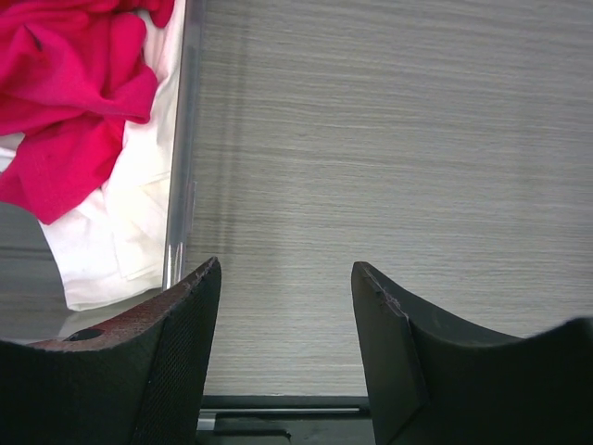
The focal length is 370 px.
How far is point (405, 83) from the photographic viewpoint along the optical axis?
0.364 meters

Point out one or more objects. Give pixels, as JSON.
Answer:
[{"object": "clear bin", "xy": [179, 186]}]

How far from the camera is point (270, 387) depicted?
1.103 feet

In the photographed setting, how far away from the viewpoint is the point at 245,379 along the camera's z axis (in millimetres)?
334

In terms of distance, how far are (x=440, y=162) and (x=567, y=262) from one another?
17.4 cm

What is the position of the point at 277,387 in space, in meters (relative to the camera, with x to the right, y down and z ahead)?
(-0.018, 0.151, 0.337)

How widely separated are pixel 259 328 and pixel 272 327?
0.012 metres

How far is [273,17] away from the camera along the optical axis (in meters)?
0.349

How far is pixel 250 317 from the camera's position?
1.103 ft

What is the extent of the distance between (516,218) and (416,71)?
0.599ft

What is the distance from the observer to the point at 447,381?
0.062 m

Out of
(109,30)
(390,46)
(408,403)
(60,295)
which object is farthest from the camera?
(390,46)

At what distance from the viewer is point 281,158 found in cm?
34.5

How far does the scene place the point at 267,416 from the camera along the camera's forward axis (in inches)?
13.21

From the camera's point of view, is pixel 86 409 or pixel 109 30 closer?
pixel 86 409

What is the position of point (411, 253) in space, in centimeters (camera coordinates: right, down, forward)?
(11.3, 2.9, 35.8)

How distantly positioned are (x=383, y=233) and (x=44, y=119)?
303 mm

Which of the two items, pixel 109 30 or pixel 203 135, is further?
pixel 203 135
